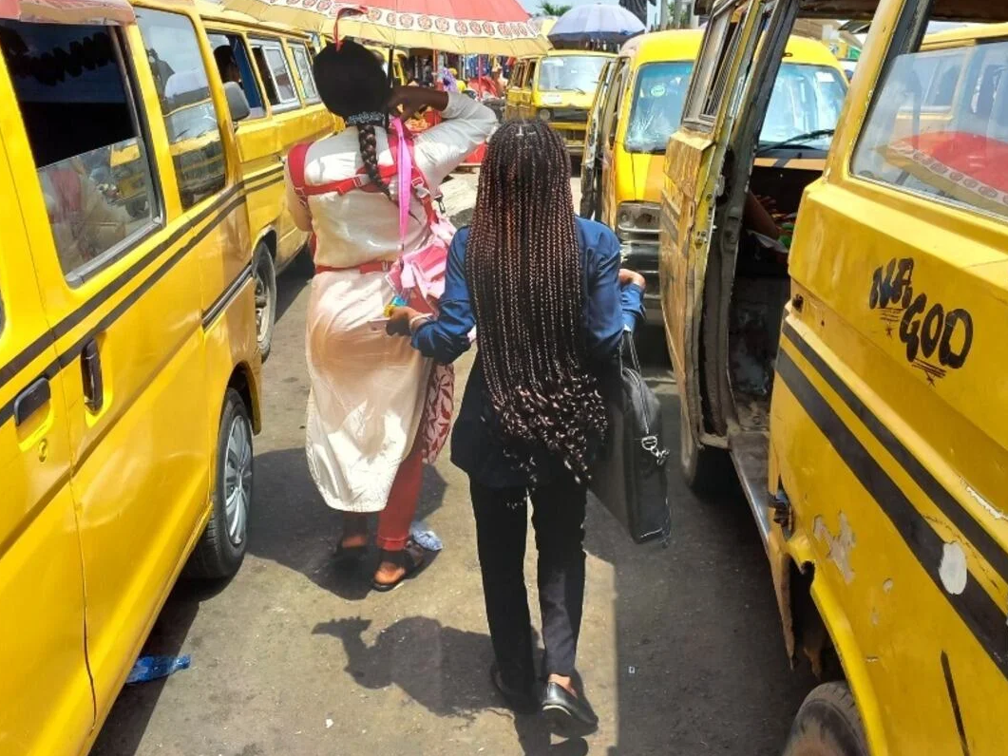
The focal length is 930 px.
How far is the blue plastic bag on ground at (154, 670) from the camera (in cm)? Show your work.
Opposite edges: (129, 672), (190, 659)
Physical size: about 19.6 cm
Apparent size = sqrt((190 - 129)^2 + (672 - 659)^2) = 62 px
Distance from the camera = focal length * physical size / apparent size = 930 * 19.6 / 62 = 294.0 cm
